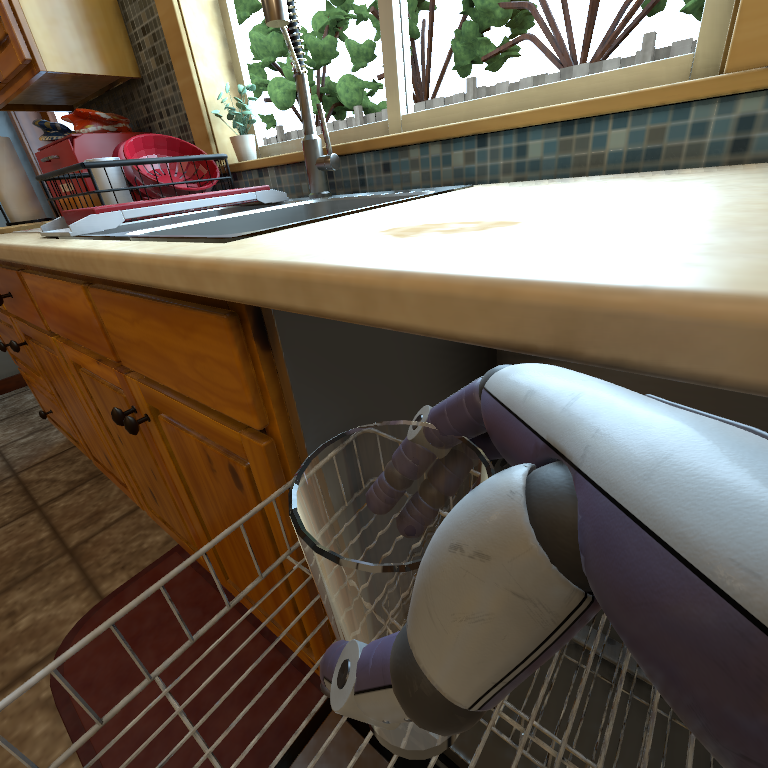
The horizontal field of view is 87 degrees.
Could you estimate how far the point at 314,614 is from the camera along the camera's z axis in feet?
2.150

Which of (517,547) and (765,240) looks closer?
(517,547)

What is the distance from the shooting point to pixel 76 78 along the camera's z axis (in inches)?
53.14

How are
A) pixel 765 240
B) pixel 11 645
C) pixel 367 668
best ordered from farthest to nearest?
pixel 11 645 → pixel 765 240 → pixel 367 668

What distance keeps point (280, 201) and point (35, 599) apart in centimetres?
129.1

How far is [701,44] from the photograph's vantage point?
61.8cm

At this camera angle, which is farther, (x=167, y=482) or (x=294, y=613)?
(x=167, y=482)

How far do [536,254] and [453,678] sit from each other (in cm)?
20.5

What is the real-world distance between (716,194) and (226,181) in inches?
52.77

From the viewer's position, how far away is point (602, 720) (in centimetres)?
59.4

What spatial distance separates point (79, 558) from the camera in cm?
125.3

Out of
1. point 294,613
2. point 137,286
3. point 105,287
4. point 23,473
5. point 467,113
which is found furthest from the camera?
point 23,473

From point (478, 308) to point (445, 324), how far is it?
0.022m

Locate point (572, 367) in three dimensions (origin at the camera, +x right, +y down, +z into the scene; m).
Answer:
(0.380, -0.033, 0.815)

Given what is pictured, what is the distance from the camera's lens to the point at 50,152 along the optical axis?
1395 mm

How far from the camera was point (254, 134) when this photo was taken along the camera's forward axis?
4.344ft

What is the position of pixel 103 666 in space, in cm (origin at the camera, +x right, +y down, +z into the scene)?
(-65.6, 66.1, 94.5)

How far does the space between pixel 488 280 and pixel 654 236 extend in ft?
0.380

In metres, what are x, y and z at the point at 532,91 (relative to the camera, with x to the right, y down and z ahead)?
(0.286, -0.563, 0.778)

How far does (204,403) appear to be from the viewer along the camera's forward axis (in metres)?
0.556

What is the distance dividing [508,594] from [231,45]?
1.640 meters

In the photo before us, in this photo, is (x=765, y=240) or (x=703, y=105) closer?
(x=765, y=240)

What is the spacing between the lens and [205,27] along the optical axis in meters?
1.176
